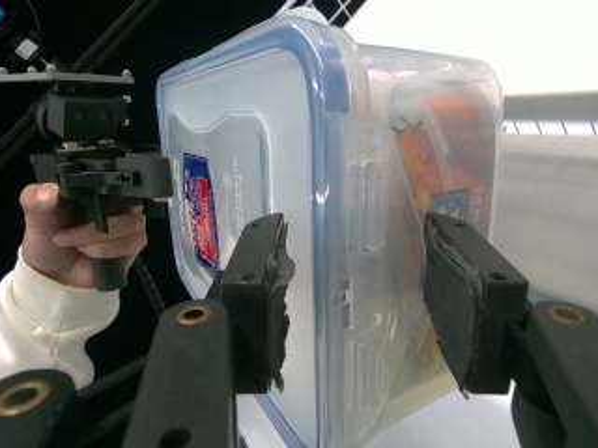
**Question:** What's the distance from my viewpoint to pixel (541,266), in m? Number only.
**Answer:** 0.309

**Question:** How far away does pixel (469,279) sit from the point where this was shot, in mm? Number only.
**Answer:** 77

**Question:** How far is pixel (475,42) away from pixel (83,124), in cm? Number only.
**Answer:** 51.9

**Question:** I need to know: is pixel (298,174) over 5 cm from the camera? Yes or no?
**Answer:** Yes

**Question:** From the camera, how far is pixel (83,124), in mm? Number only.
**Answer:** 300

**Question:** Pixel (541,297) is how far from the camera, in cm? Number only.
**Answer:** 29.6

